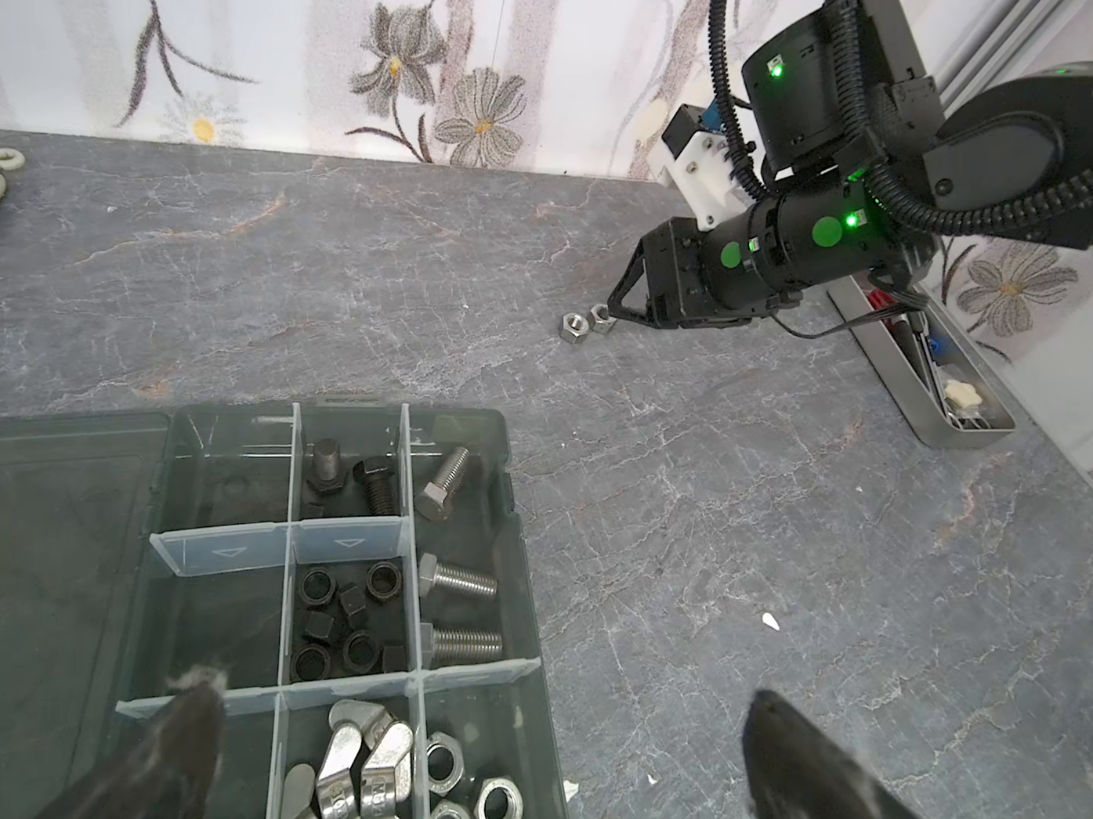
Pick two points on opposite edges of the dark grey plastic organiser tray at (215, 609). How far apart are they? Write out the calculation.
Actual size ≈ 19.9 cm
Opposite edges: (125, 644), (538, 644)
Apparent size = 538 - 125 = 413 px
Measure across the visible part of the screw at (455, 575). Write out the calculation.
Actual size ≈ 4.6 cm
Opposite edges: (417, 574), (492, 576)
Apparent size = √((492 - 417)² + (576 - 574)²) = 75 px
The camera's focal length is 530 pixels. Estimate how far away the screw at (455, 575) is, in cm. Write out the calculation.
Distance = focal length · actual size / apparent size = 530 · 4.6 / 75 = 32.5 cm
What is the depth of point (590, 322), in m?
0.477
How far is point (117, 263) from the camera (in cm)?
40.9
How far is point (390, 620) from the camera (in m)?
0.308
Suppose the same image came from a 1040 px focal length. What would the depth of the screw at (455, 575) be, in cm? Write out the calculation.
Distance = focal length · actual size / apparent size = 1040 · 4.6 / 75 = 63.8 cm
